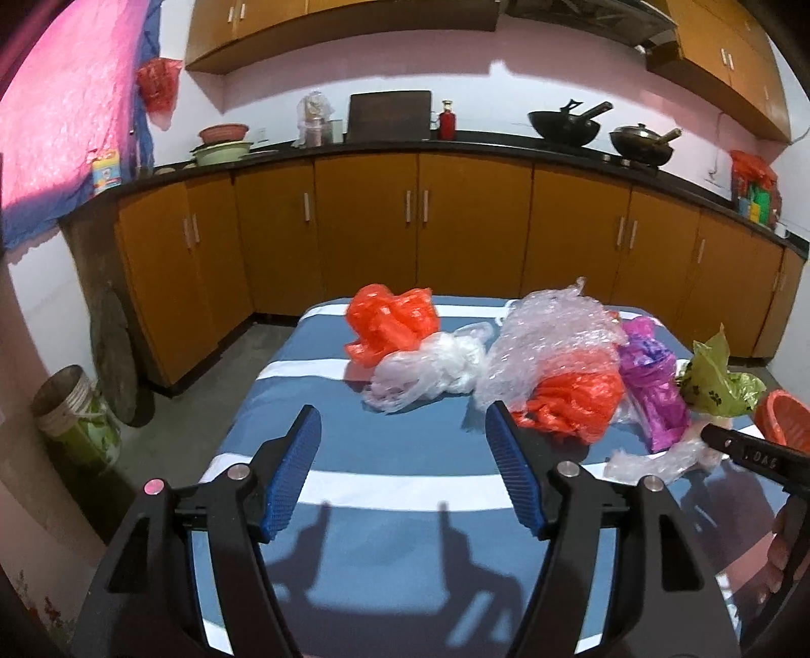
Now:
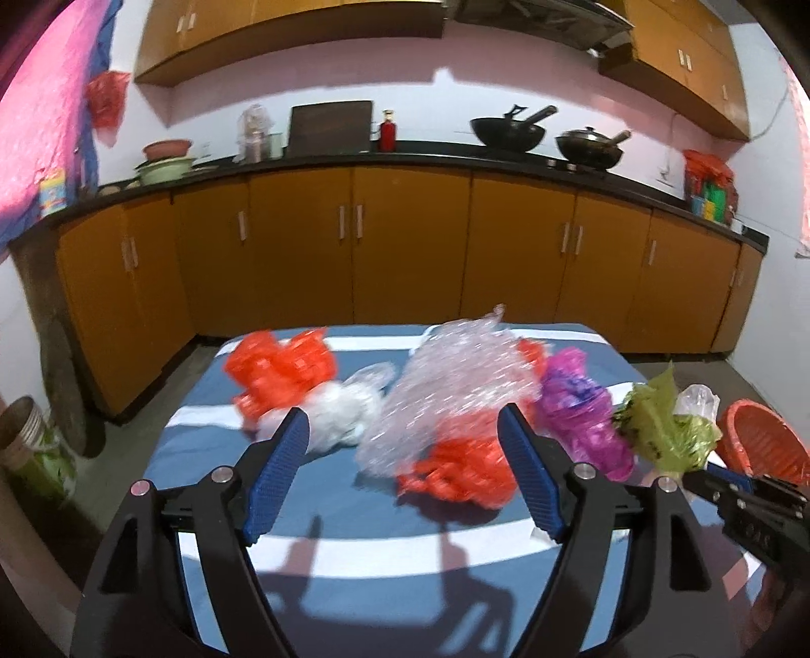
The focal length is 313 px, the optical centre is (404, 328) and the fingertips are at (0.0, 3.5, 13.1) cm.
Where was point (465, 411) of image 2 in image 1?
[572, 351]
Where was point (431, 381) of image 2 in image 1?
[536, 331]
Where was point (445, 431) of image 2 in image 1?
[554, 370]
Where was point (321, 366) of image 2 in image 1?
[428, 321]
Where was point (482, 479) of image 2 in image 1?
[587, 411]
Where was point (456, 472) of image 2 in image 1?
[563, 406]
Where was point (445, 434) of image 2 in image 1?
[553, 372]
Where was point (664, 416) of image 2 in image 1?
[721, 368]
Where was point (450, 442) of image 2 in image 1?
[558, 380]
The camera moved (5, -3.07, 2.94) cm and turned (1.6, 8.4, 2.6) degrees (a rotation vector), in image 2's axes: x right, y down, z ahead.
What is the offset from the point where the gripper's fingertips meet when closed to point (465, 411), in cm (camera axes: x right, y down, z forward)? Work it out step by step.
Match in image 1: (572, 351)
Lens distortion: large, but it mostly cancels out here
With the camera's turn undone = (572, 351) rotated by (-1.6, -8.4, -2.6) degrees = (518, 352)
Disparity in y = 352 - 411 = -59 px
Pixels from centre = 352 - 328 = 24 px
Depth = (focal length × move down - pixels from centre × move ahead) / disparity = (313 × (-3.07) - 24 × 2.94) / (-59) = (-960.91 - 70.56) / (-59) = -1031.47 / (-59) = 17.5 cm
Right of the camera ≈ 3.5 cm
Down from the camera ≈ 4.8 cm
From the fingertips = (right, down, depth) - fingertips = (3.5, 4.8, 17.5) - (0.0, 3.5, 13.1) = (3.5, 1.3, 4.4) cm
Between the fingers? no
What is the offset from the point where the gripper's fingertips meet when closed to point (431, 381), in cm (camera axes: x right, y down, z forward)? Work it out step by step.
Match in image 1: (536, 331)
Lens distortion: too large to triangulate
Depth by eye ≈ 20.7 cm
Right of the camera = (x - centre x) × depth / focal length = (431 - 404) × 20.7 / 313 = 1.8 cm
Down from the camera = (y - centre y) × depth / focal length = (381 - 328) × 20.7 / 313 = 3.5 cm
From the fingertips = (right, down, depth) - fingertips = (1.8, 3.5, 20.7) - (0.0, 3.5, 13.1) = (1.8, 0.0, 7.6) cm
Between the fingers? no
